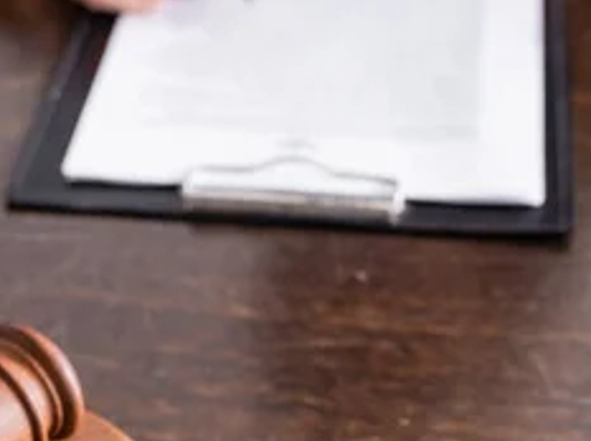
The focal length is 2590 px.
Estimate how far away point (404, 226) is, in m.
1.027
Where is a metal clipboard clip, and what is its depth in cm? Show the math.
Pixel: (292, 188)
Edges: (181, 186), (402, 193)
Apparent size = sqrt((402 - 181)^2 + (193 - 186)^2) = 221 px
Physical size ≈ 8.8 cm
Distance from the camera = focal length * physical size / apparent size = 2590 * 8.8 / 221 = 103.1 cm
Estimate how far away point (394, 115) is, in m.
1.081
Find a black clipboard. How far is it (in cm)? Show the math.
Pixel: (176, 206)
Edges: (19, 160), (566, 150)
Apparent size = sqrt((566 - 19)^2 + (160 - 150)^2) = 547 px
Physical size ≈ 22.2 cm
Distance from the camera = focal length * physical size / apparent size = 2590 * 22.2 / 547 = 105.1 cm
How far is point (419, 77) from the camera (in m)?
1.104
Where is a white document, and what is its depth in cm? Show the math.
Pixel: (333, 64)
Edges: (95, 84), (541, 44)
Apparent size = sqrt((541 - 95)^2 + (84 - 44)^2) = 448 px
Physical size ≈ 19.3 cm
Distance from the camera = focal length * physical size / apparent size = 2590 * 19.3 / 448 = 111.6 cm
